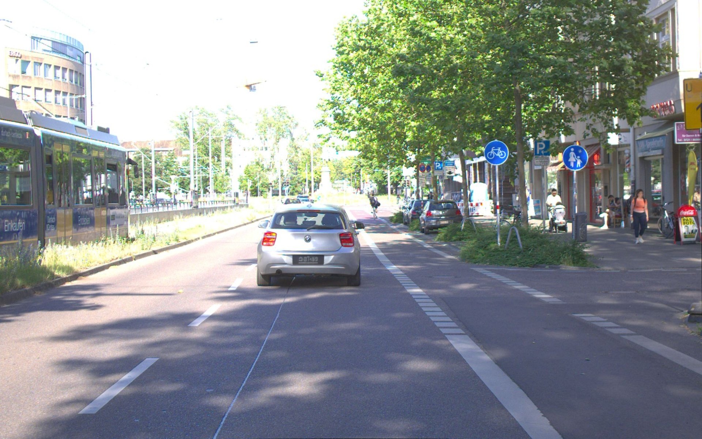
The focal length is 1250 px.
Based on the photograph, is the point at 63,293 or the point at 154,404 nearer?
the point at 154,404

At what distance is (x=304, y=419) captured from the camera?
839 cm

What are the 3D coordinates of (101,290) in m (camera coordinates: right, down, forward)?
(-4.13, 1.25, 20.95)

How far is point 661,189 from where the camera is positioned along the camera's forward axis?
44.5m

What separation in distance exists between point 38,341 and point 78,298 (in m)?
6.11

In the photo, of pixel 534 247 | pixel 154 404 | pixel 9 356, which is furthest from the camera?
pixel 534 247

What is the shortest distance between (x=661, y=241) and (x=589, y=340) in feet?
87.3

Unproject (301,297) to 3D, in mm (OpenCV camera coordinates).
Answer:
(-739, 1277, 19539)

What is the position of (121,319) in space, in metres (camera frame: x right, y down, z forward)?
(-2.84, 1.29, 15.67)

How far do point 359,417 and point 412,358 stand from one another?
3.28 m

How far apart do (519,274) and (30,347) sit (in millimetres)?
15022

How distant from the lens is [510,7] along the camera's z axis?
3353 centimetres

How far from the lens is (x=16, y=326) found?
579 inches

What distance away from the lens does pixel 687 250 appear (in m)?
34.5

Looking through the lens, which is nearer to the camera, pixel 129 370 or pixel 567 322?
pixel 129 370

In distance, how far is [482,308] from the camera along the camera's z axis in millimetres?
17488

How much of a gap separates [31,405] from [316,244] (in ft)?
37.4

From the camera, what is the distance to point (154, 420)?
846 cm

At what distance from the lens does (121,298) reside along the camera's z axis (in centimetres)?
1924

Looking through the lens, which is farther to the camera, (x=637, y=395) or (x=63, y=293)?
(x=63, y=293)

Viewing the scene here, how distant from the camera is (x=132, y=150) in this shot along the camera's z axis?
36.2m

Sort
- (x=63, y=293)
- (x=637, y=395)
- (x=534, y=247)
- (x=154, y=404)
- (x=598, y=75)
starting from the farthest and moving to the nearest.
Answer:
(x=598, y=75), (x=534, y=247), (x=63, y=293), (x=637, y=395), (x=154, y=404)

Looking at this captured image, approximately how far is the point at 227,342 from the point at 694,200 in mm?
29435
